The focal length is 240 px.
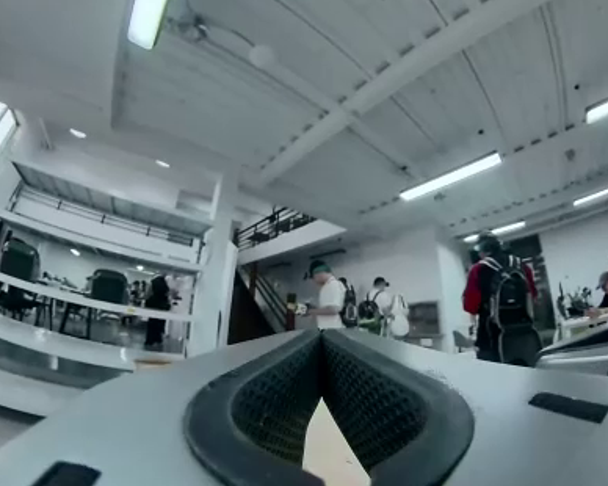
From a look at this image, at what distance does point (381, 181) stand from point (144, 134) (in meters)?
3.103

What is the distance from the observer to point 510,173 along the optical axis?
2648mm

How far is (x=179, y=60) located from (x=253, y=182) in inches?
66.99

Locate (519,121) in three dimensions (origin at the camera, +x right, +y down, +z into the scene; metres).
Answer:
(2.338, -1.256, 1.777)

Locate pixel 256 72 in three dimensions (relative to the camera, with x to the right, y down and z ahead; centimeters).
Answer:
(-42.3, -142.5, 168.2)

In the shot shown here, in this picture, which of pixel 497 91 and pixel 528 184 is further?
pixel 528 184

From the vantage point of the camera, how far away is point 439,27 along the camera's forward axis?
1.133 m

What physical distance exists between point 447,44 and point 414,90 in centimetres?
57.0

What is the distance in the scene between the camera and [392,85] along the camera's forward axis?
1.542 metres

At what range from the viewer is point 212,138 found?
2505 millimetres

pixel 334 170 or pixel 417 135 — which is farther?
pixel 334 170

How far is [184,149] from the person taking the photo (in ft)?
8.274

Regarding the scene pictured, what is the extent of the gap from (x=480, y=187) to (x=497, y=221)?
4.956 feet

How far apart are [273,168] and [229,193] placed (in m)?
0.617

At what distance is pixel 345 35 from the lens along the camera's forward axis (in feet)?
4.339

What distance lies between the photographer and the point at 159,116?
2.144 metres

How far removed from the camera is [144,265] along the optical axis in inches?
79.96

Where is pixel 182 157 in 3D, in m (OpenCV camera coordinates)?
(-1.430, -0.967, 2.489)

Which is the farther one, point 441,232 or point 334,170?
point 441,232

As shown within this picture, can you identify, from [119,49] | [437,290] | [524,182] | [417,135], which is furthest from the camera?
[437,290]

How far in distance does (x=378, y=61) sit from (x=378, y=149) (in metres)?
1.125

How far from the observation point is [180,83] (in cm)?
176.2

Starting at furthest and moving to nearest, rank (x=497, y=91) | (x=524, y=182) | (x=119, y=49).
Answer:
(x=524, y=182) → (x=497, y=91) → (x=119, y=49)
